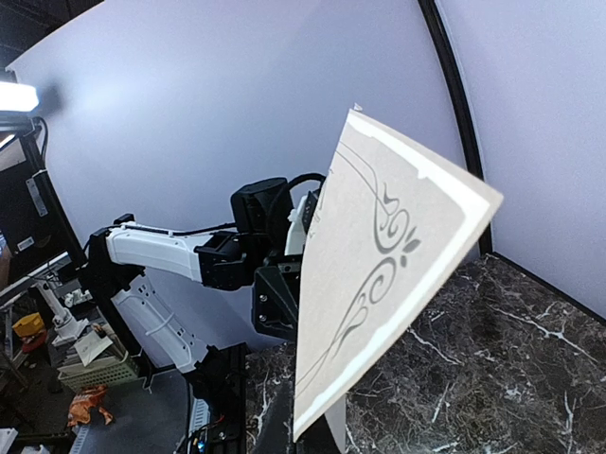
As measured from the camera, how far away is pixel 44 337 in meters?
2.11

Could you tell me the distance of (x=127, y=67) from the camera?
58.5 cm

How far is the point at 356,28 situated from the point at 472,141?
39.6 centimetres

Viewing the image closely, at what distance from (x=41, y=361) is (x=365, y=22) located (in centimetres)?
407.3

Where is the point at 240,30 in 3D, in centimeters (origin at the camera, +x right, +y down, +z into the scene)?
(-11.5, -42.0, 59.9)

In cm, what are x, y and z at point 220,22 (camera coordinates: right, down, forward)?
(-15.7, -43.9, 58.6)

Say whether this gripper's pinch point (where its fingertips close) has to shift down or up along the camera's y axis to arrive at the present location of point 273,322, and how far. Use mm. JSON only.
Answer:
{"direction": "down", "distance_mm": 34}

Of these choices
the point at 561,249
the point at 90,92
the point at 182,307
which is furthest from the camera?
the point at 182,307

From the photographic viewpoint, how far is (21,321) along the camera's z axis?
6.935 ft

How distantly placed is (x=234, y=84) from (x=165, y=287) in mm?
499

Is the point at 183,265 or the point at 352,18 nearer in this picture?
the point at 183,265

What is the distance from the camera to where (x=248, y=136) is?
2.209 feet

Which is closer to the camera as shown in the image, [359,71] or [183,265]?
[183,265]

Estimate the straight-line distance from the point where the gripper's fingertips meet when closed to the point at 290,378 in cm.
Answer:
60.9

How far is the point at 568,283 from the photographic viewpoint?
517 millimetres

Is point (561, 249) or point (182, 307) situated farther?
point (182, 307)

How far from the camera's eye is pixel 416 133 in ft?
2.37

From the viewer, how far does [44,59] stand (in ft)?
1.76

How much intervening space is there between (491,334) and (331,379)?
2.043 ft

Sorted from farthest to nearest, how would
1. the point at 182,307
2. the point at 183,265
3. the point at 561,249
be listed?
the point at 182,307 > the point at 561,249 > the point at 183,265

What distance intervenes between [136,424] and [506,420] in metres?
0.76

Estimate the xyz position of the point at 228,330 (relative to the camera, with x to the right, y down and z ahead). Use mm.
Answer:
(-170, 268, 807)

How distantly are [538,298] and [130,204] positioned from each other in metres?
0.93

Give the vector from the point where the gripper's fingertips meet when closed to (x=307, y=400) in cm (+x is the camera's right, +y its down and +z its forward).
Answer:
(0.3, -0.8, -2.0)

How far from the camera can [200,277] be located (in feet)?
1.39

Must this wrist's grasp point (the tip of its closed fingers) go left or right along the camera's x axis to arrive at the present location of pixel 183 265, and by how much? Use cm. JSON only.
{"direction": "left", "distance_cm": 15.3}

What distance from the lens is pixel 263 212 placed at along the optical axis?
1.209ft
